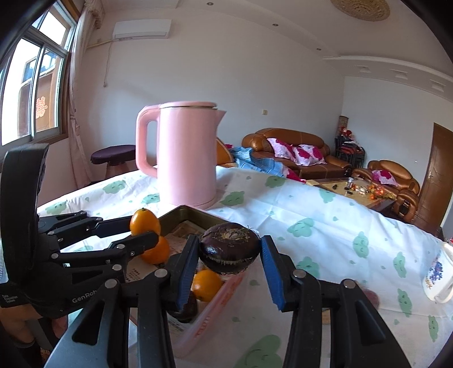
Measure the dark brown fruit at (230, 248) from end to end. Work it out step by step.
Physical size ≈ 4.0 cm
Edge pixels: (200, 248), (260, 248)
Size in the image = 260 − 200 = 60 px
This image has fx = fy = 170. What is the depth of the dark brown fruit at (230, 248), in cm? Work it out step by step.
Distance = focal length × physical size / size in the image = 170 × 4.0 / 60 = 11.3 cm
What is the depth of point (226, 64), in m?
2.080
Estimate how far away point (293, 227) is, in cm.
34.1
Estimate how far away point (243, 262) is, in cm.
10.3
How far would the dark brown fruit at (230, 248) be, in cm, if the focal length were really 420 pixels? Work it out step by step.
Distance = focal length × physical size / size in the image = 420 × 4.0 / 60 = 28.0 cm
